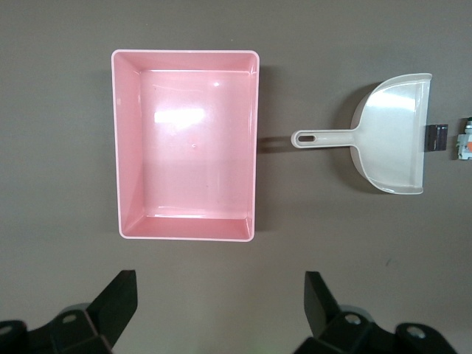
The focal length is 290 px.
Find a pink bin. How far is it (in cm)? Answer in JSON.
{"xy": [186, 103], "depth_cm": 57.1}
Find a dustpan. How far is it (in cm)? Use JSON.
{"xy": [384, 138], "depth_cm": 57.2}
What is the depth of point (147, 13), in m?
0.549
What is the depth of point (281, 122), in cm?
57.5
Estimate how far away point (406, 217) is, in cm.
59.8
